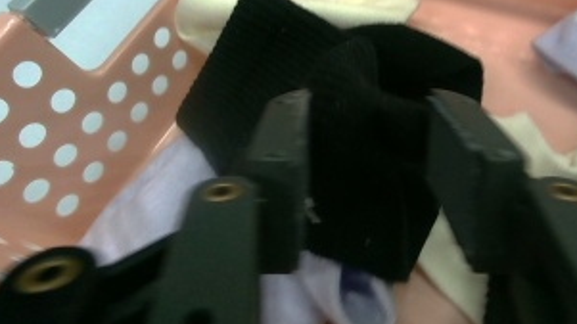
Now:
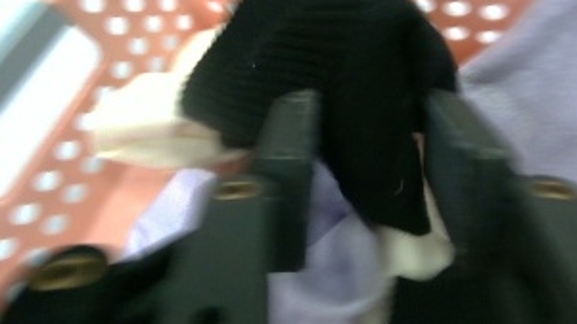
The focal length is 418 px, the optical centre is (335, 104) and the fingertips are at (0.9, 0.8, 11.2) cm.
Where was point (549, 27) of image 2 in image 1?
out of view
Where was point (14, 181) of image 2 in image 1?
[112, 56]
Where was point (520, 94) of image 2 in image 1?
out of view
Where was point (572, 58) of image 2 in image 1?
out of view
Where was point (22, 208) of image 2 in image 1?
[115, 85]
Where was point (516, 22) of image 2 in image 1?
out of view
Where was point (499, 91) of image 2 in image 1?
out of view
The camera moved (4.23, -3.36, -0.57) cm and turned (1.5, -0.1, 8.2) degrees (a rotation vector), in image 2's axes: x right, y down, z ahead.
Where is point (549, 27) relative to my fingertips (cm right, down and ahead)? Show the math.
In image 1: out of view, so can't triangulate
Depth ≈ 14.3 cm
Right of the camera = (x - centre x) * depth / focal length = (549 - 335) * 14.3 / 418 = 7.3 cm
Down from the camera = (y - centre y) * depth / focal length = (27 - 104) * 14.3 / 418 = -2.6 cm
From the fingertips = (right, down, depth) - fingertips = (7.3, -2.6, 14.3) - (0.9, 0.8, 11.2) = (6.4, -3.4, 3.1) cm
Between the fingers? no
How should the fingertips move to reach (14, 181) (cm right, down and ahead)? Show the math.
In image 1: (112, 56)
Lens distortion: small
Without the rotation = (112, 56) rotated by (-1.5, 0.1, -8.2) degrees = (110, 99)
Parallax in x = 110 - 14 = 96 px
Pixels from centre = 110 - 335 = -225 px
Depth = (focal length * move right - pixels from centre * move ahead) / parallax = (418 * 4.23 - (-225) * (-0.57)) / 96 = (1768.14 - 128.25) / 96 = 1639.89 / 96 = 17.1 cm
Right of the camera ≈ -13.3 cm
Down from the camera ≈ 3.2 cm
From the fingertips = (right, down, depth) - fingertips = (-13.3, 3.2, 17.1) - (0.9, 0.8, 11.2) = (-14.2, 2.4, 5.9) cm
Between the fingers? no
